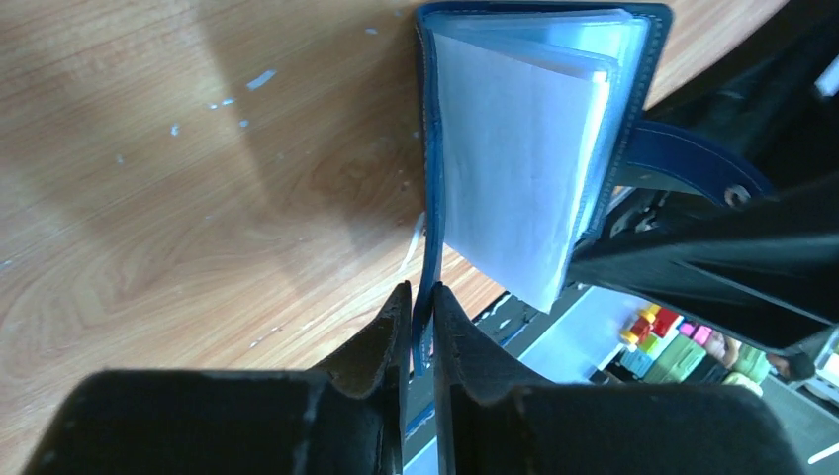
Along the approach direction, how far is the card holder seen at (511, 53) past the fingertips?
3.3 cm or so.
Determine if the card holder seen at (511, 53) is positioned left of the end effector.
No.
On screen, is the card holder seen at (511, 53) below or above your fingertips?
In the image, the card holder seen at (511, 53) is above the fingertips.
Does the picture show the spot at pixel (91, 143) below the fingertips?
No.
